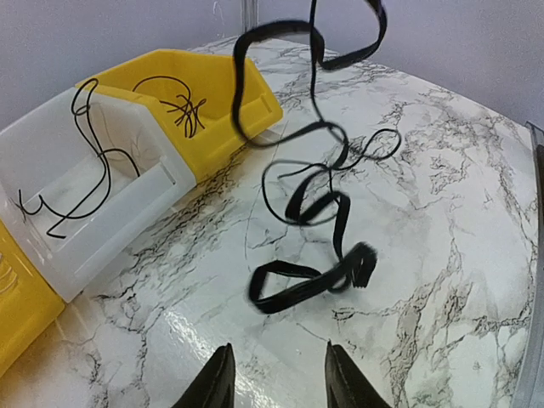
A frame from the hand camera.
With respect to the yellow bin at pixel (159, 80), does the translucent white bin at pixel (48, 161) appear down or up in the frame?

down

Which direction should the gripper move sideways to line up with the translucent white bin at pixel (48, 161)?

left

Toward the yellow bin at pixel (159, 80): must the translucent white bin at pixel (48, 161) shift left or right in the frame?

right

